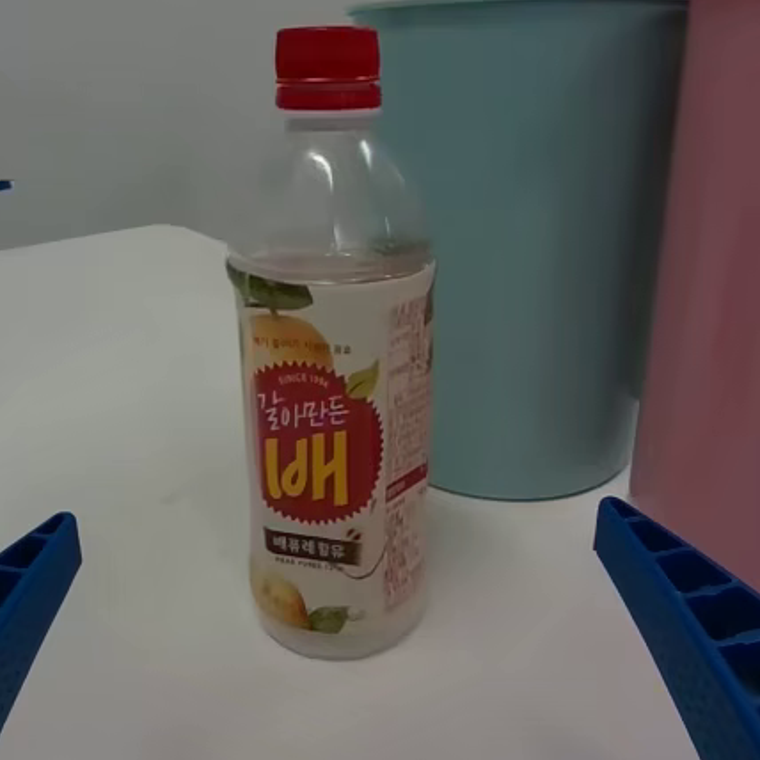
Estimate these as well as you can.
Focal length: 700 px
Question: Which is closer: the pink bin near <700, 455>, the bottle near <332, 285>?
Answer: the bottle

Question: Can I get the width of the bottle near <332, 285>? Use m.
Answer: roughly 0.060 m

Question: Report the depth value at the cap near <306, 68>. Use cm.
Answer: roughly 19.4 cm

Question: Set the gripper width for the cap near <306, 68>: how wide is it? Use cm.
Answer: roughly 2.9 cm

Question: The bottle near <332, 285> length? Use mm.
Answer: roughly 206 mm

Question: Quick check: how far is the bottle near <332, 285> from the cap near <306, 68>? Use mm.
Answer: roughly 61 mm

